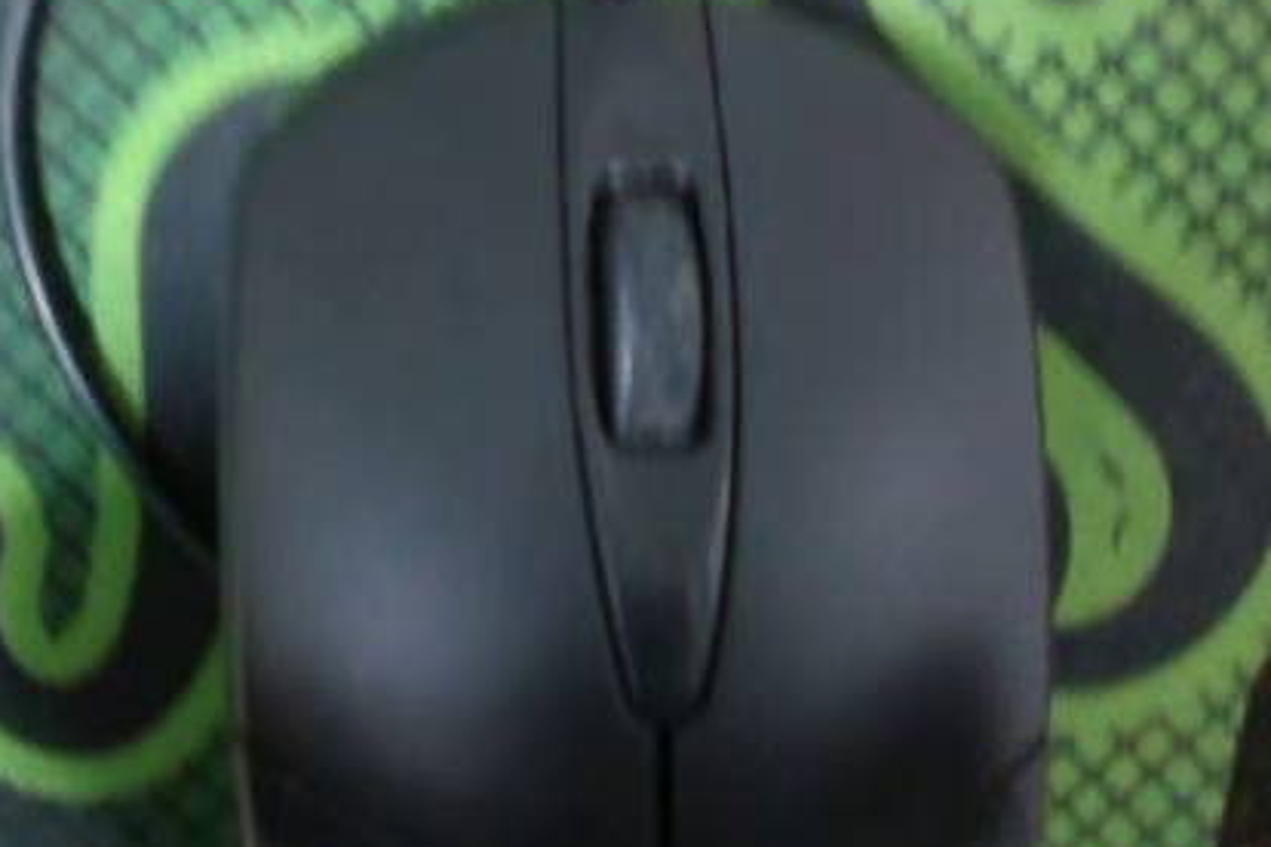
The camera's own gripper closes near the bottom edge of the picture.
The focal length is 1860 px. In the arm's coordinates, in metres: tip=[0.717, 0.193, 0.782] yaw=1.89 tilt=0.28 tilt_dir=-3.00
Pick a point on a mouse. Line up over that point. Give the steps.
Mouse: pixel (637, 510)
Where the gripper would land: (453, 814)
Error right in the image: about 0.012 m
Error up in the image: about 0.020 m
Image right, in the arm's axes = (cos(yaw), sin(yaw)) = (cos(1.89), sin(1.89)) = (-0.314, 0.949)
Image up, in the arm's axes = (-sin(yaw), cos(yaw)) = (-0.949, -0.314)
Move = error right * image right + error up * image up = 0.012 * (-0.314, 0.949) + 0.020 * (-0.949, -0.314) = (-0.023, 0.005) m
Goal = tip + move = (0.717, 0.193) + (-0.023, 0.005) = (0.694, 0.198) m
Distance to move = sqrt((-0.023)^2 + 0.005^2) = 0.024 m
Already lined up (within 0.02 m)? 0.024 >= 0.02, so no
